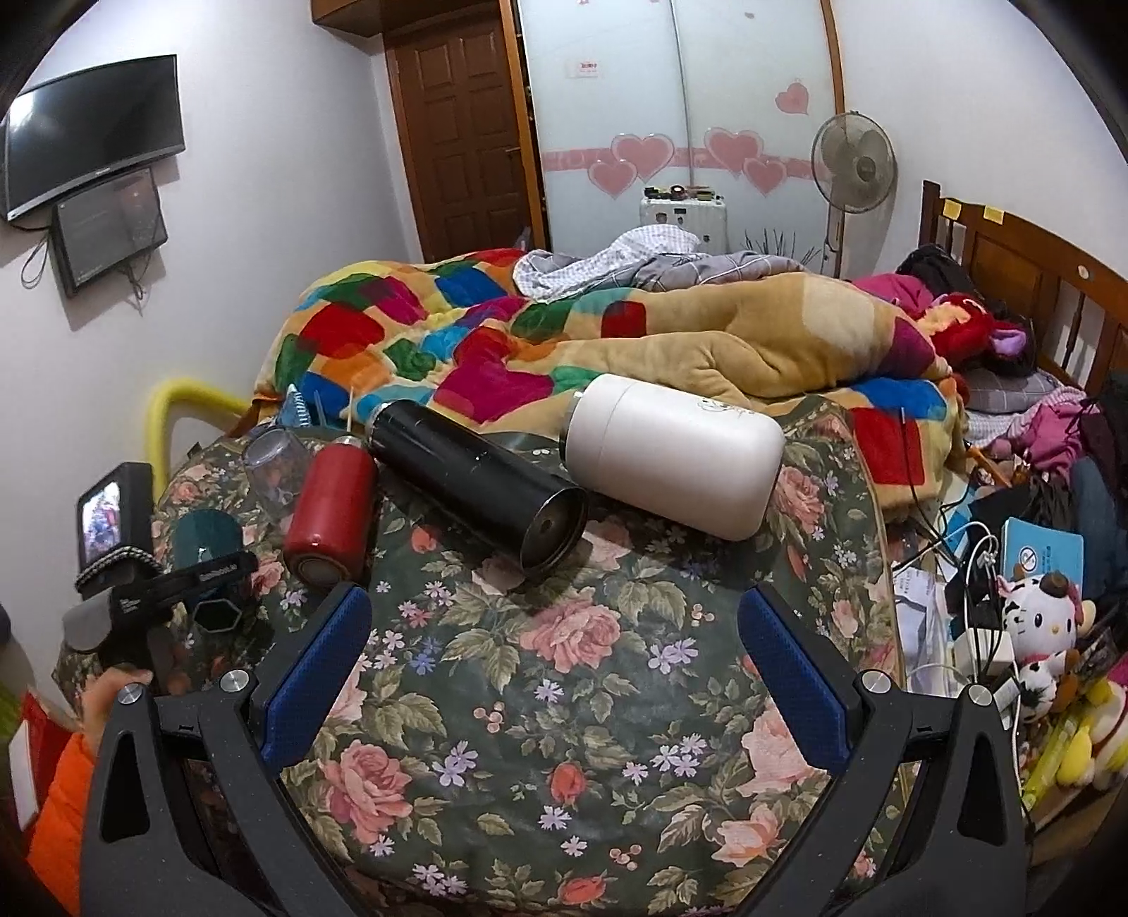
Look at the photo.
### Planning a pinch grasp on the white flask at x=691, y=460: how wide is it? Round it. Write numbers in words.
Three inches.

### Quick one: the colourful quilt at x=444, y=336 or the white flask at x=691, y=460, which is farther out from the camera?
The colourful quilt.

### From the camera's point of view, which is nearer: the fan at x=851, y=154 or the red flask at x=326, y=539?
The red flask.

